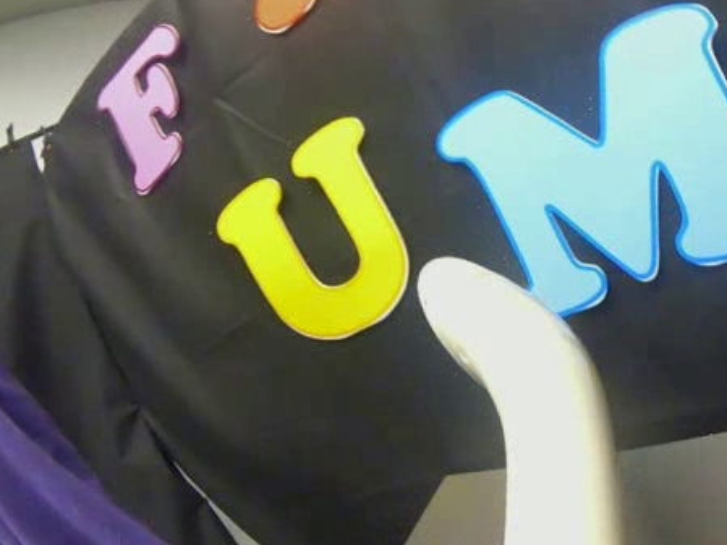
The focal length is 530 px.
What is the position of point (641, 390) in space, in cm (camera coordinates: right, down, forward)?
(32.9, 15.9, 55.3)

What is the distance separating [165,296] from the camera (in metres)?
0.985

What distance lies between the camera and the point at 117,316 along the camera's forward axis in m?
0.997

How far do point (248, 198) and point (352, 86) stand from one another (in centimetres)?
25.1

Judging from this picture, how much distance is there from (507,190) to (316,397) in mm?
497

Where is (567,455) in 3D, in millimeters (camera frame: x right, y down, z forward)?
(51, 53, 120)

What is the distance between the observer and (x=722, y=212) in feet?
1.467

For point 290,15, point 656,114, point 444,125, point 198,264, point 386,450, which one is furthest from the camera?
point 198,264

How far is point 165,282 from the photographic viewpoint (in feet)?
3.210

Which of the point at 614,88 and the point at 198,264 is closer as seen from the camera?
the point at 614,88

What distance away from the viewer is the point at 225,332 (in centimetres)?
92.5

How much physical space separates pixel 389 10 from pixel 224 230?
44.9 cm

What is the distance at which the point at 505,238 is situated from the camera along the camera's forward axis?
2.012ft

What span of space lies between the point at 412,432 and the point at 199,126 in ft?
2.236

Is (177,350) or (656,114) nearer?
(656,114)

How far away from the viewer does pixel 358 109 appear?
2.256ft

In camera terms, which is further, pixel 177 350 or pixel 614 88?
pixel 177 350

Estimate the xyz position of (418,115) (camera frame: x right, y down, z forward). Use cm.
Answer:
(5.4, -22.4, 63.8)

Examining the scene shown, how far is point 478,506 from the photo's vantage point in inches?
13.08

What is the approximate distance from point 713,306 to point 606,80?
1.014 feet

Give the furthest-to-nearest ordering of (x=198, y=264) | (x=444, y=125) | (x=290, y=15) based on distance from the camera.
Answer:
(x=198, y=264) > (x=290, y=15) > (x=444, y=125)

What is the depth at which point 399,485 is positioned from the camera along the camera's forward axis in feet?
2.730

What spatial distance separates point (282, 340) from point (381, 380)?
0.190 metres
